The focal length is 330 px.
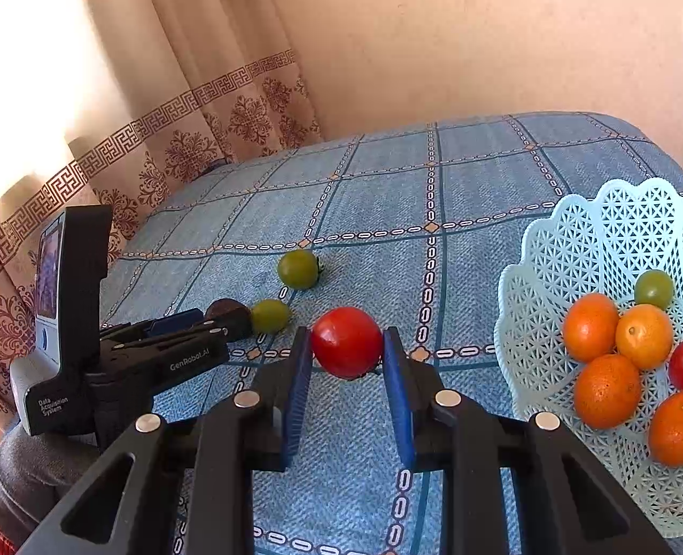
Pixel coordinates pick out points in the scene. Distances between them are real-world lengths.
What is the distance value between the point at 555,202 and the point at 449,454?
10.41 inches

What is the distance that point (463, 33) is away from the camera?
2.511 ft

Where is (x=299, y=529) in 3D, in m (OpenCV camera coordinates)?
(-0.023, 0.140, 0.142)

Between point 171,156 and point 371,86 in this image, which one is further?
point 371,86

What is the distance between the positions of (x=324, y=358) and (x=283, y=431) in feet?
0.16

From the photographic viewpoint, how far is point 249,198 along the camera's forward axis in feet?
1.45

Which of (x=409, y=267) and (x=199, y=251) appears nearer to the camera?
(x=409, y=267)

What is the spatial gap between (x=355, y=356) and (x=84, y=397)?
0.433ft

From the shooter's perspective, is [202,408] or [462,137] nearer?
[202,408]

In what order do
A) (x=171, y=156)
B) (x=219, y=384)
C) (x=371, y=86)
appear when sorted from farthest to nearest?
1. (x=371, y=86)
2. (x=171, y=156)
3. (x=219, y=384)

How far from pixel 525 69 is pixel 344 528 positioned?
1175mm

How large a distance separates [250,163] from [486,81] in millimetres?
816

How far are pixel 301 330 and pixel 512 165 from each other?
1.032ft

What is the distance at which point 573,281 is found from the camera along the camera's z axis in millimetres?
175

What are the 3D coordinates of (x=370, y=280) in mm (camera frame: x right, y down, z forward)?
(24, 3, 268)

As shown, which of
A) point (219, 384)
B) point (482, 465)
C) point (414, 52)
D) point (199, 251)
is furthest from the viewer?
point (414, 52)

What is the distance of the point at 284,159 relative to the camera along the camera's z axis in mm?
542

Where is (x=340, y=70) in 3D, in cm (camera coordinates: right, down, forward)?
(-0.6, -71.3, 97.8)

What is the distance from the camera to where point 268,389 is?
0.09m

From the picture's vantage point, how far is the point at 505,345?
13.4 centimetres

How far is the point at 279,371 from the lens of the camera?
9.4 centimetres

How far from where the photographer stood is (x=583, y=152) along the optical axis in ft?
0.91

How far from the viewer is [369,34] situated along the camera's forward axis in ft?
2.81
